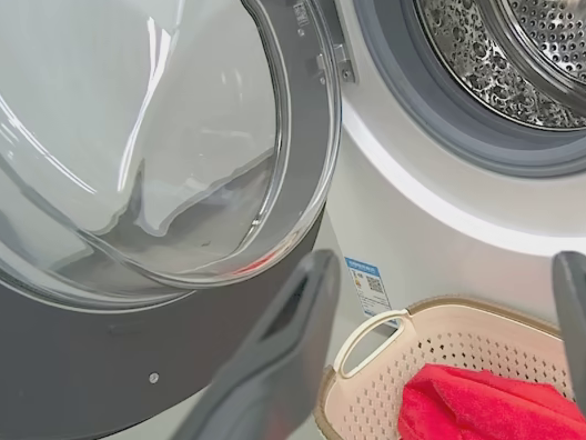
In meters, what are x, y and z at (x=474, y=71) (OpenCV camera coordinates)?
(0.166, -0.140, 0.489)

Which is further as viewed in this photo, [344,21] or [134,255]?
[344,21]

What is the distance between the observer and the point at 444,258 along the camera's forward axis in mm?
608

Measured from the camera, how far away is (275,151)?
41.1 cm

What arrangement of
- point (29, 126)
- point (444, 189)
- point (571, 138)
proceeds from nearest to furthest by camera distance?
1. point (29, 126)
2. point (571, 138)
3. point (444, 189)

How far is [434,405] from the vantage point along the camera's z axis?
0.572m

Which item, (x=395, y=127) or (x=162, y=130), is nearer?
(x=162, y=130)

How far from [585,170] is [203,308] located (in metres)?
0.328

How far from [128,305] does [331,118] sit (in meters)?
0.194

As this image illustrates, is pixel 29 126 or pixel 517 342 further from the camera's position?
pixel 517 342

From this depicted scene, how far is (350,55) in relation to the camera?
1.827 ft

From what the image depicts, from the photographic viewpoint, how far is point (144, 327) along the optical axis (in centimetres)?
39.8

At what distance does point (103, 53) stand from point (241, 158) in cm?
10.4

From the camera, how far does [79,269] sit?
35.2 cm

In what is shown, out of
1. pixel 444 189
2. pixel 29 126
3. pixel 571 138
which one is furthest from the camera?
pixel 444 189

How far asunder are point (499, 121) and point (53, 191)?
0.368 meters

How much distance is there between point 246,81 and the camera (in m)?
0.391

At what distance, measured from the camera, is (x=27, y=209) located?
0.326 m

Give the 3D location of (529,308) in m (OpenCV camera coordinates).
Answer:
(0.244, 0.094, 0.540)

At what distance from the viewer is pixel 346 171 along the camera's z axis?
0.655 meters

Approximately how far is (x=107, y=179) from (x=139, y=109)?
0.045 m

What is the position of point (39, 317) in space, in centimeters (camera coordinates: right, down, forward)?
(-14.0, 5.5, 34.7)

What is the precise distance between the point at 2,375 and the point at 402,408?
1.336ft
